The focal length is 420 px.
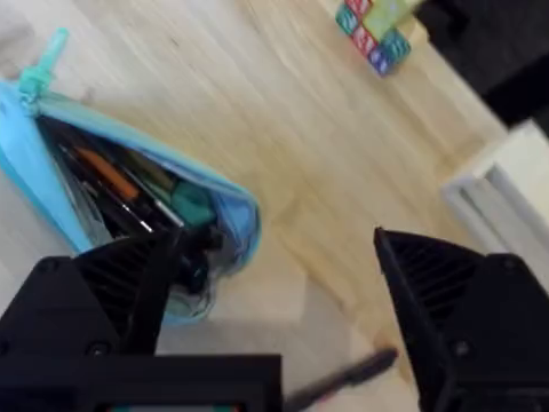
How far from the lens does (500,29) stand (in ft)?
5.980

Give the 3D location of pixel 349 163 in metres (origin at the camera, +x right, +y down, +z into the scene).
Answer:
(0.078, -0.045, 0.435)

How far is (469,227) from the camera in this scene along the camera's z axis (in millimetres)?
454

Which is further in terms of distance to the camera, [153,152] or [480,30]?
[480,30]

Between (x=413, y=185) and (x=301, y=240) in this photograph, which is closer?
(x=301, y=240)

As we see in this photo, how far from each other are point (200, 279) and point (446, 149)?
0.314m

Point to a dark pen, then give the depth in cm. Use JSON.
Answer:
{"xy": [345, 378], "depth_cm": 37.3}

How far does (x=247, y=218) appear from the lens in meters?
0.308

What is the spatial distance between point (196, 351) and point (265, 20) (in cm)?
34.4

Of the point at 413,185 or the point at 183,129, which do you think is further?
the point at 413,185

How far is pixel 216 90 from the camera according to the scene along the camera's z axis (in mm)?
415

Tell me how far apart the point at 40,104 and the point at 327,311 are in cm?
28.6

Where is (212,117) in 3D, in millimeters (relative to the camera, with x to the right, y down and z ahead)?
(-61, -86, 406)

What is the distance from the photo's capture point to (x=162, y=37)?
16.28 inches

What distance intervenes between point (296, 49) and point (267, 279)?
9.81 inches

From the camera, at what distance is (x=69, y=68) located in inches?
15.00

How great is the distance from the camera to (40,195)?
32.2 cm

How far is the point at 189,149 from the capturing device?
15.45 inches

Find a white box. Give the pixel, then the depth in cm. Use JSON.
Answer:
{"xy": [510, 182], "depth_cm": 41.9}
